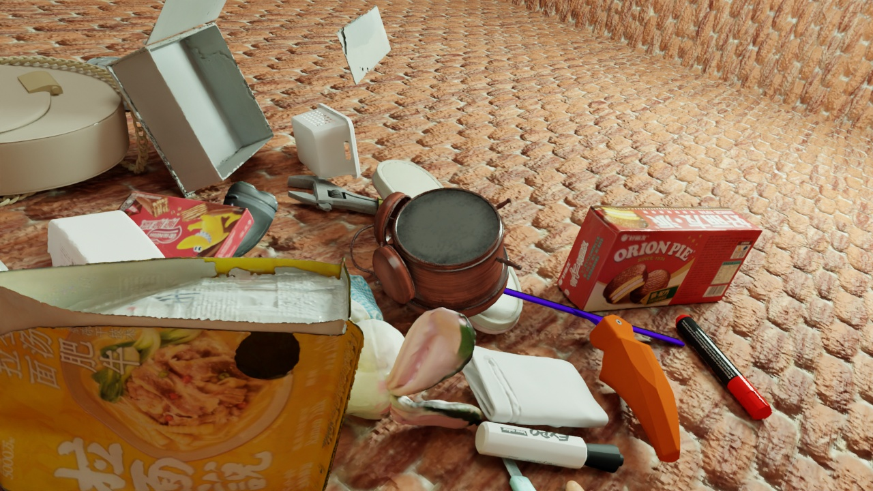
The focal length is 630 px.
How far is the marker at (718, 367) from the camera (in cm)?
67.8
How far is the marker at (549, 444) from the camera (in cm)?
50.3
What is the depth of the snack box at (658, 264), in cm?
75.7
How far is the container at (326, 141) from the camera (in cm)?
83.1
